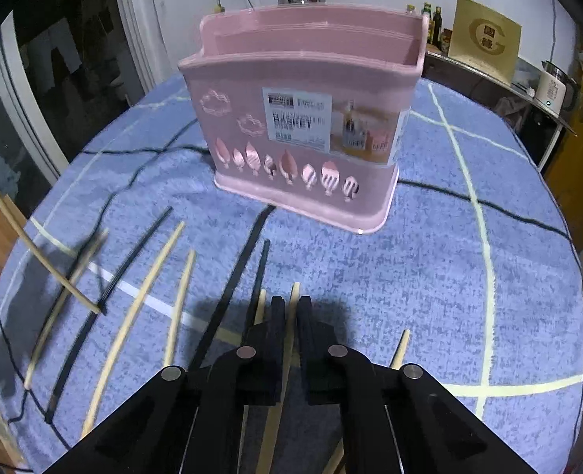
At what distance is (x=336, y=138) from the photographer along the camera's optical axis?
0.12 m

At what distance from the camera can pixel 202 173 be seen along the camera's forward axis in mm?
207

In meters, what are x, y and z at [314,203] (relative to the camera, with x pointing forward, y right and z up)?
(0.164, 0.015, 0.023)

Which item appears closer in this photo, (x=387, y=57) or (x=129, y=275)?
(x=387, y=57)

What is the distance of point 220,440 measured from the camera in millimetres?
41

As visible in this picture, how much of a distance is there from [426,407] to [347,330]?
7.4cm

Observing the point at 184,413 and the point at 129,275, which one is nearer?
the point at 184,413

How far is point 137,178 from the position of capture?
0.706 ft

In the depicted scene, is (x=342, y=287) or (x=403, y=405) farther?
(x=342, y=287)

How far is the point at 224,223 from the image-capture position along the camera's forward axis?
170 mm

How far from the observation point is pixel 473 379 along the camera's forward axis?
3.62 inches

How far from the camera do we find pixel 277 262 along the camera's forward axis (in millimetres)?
149

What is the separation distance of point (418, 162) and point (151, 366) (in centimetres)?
26.9

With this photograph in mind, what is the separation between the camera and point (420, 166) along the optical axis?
19.8 centimetres

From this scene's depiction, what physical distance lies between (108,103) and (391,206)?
3570 mm

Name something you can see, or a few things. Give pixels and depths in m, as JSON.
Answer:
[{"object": "cloth", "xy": [447, 255], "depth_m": 0.140}, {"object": "pink divided basket", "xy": [302, 137], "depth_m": 0.126}]

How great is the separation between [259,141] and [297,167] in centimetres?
2.9

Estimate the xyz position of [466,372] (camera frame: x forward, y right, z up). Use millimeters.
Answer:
(96, 102, -77)
